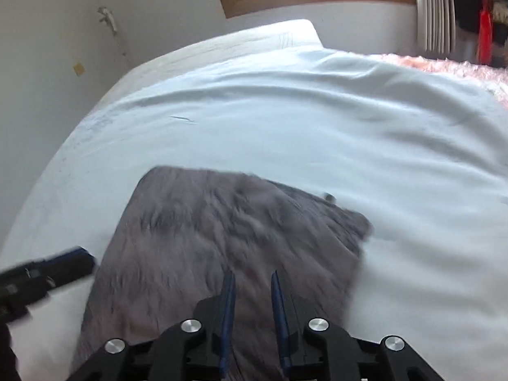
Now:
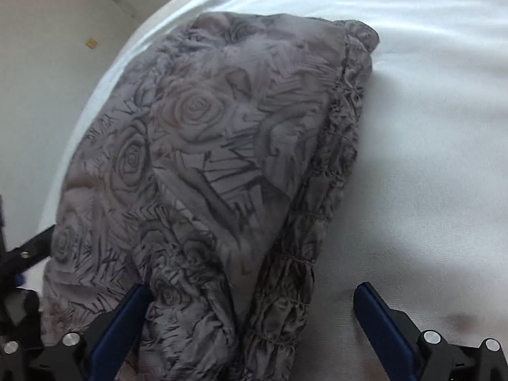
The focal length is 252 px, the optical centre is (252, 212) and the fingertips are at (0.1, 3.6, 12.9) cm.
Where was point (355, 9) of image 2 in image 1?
[351, 170]
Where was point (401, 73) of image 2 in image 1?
[378, 259]
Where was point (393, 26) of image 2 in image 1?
[380, 208]
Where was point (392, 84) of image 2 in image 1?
[371, 267]
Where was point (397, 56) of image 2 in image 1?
[378, 240]
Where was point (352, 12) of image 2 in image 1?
[348, 175]
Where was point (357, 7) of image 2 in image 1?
[353, 168]
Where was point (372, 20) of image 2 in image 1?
[363, 191]
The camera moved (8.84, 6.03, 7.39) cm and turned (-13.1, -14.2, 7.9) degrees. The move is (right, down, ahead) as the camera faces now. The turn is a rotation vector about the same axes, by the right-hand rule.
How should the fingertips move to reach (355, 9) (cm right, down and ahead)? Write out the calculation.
Same point in image 1: (351, 170)
Lens distortion: too large to triangulate
Estimated depth ≈ 14.9 cm
Right of the camera ≈ 8.8 cm
Down from the camera ≈ -17.4 cm
Offset = (right, down, depth) − fingertips = (8.8, -17.4, 14.9) − (0.1, 3.6, 12.9) = (8.7, -21.0, 2.0) cm
If I closed now, would that point be between the fingertips? no
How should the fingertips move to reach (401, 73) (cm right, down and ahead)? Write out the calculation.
Same point in image 1: (378, 259)
Lens distortion: too large to triangulate
Estimated depth ≈ 11.3 cm
Right of the camera ≈ 8.9 cm
Down from the camera ≈ -8.3 cm
Offset = (right, down, depth) − fingertips = (8.9, -8.3, 11.3) − (0.1, 3.6, 12.9) = (8.8, -11.9, -1.6) cm
If I closed now, would that point be between the fingertips? no
